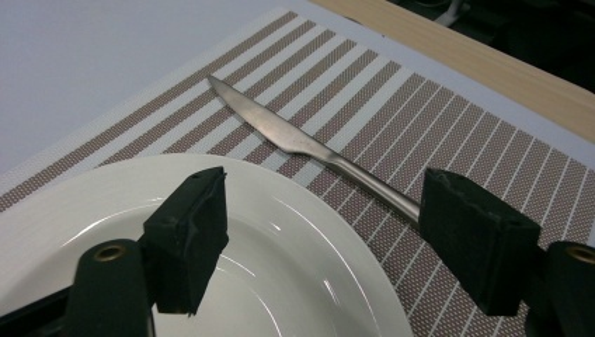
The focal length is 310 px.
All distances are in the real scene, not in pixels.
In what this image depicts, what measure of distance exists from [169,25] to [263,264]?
0.808 ft

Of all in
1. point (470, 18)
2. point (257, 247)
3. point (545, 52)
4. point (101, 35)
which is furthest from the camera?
point (470, 18)

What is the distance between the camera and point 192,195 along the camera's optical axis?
0.260 ft

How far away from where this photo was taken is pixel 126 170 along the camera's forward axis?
15.7 cm

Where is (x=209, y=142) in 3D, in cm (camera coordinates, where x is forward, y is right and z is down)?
(21.0, -6.0, -1.8)

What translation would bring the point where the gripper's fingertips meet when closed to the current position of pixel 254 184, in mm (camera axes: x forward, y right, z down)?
(43, -30, 0)

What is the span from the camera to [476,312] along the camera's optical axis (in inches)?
6.23

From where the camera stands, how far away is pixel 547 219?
188 mm

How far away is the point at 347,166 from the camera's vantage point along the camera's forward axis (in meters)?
0.196

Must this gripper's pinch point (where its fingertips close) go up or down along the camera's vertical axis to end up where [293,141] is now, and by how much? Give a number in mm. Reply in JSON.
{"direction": "up", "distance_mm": 27}

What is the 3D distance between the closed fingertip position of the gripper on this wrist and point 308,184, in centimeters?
8.2

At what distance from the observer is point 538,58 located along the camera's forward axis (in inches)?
24.58

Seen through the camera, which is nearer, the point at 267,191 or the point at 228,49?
the point at 267,191

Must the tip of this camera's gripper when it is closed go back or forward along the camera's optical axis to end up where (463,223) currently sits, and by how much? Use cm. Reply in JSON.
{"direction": "back", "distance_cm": 3.4}

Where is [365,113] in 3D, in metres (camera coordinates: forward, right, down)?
(0.229, 0.052, -0.042)

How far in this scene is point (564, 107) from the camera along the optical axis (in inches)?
10.54

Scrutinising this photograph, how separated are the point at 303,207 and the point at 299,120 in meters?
0.092

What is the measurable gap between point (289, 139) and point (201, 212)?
0.445 feet

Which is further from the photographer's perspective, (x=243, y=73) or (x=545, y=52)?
(x=545, y=52)

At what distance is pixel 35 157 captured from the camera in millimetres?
200

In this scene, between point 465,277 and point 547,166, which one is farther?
point 547,166

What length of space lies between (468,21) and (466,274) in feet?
5.312

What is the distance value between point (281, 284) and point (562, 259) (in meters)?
0.107

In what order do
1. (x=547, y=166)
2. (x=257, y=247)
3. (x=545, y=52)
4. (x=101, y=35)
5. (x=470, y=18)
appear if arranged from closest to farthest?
1. (x=257, y=247)
2. (x=547, y=166)
3. (x=101, y=35)
4. (x=545, y=52)
5. (x=470, y=18)

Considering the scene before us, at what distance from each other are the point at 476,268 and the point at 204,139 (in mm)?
181

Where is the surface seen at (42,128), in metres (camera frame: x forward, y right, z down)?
(0.213, -0.179, -0.029)

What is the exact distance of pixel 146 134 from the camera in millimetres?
213
